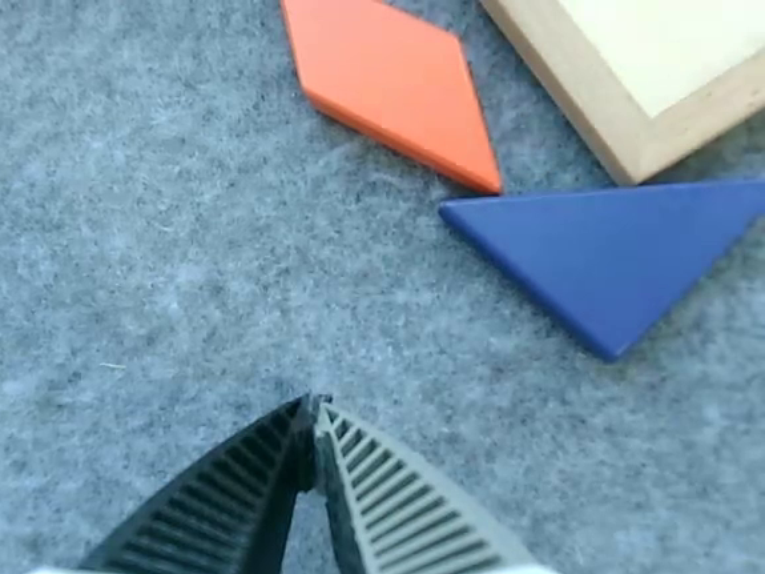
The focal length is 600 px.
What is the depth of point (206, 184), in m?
0.14
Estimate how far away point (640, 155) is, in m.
0.12
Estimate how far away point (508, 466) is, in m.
0.13
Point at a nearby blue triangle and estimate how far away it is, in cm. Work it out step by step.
Location: (617, 261)
Opposite edges: (601, 189), (613, 359)
Span in pixels = √((613 - 601)² + (359 - 189)²) = 170 px
Physical span ≈ 3.4 cm
Distance from the camera = focal length · physical span / span in pixels = 600 · 3.4 / 170 = 12.0 cm
